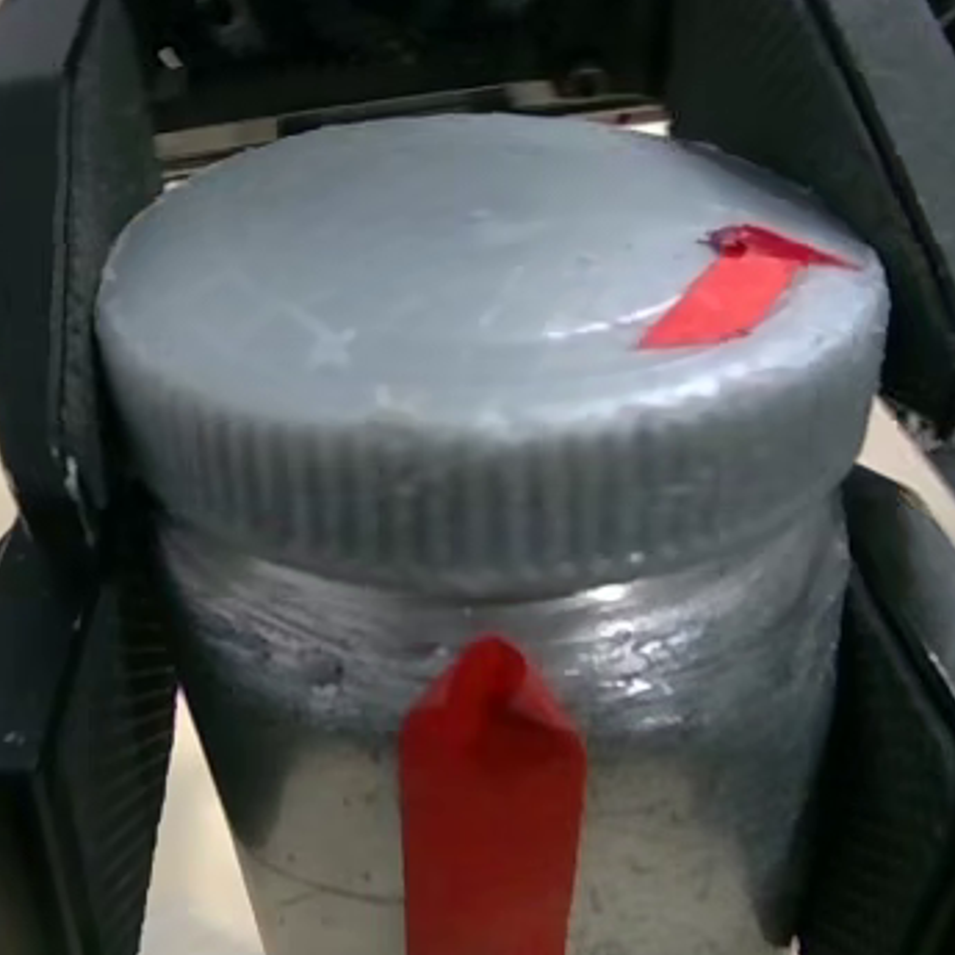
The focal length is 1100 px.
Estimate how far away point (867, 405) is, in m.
0.061
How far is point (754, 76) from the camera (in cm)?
8.7
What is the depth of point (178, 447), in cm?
6.1
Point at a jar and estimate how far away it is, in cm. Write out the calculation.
Pixel: (488, 873)
Edge pixels: (167, 578), (845, 578)
Apparent size = 845 - 167 = 678 px
True size ≈ 4.1 cm
Distance = focal length × true size / apparent size = 1100 × 4.1 / 678 = 6.7 cm
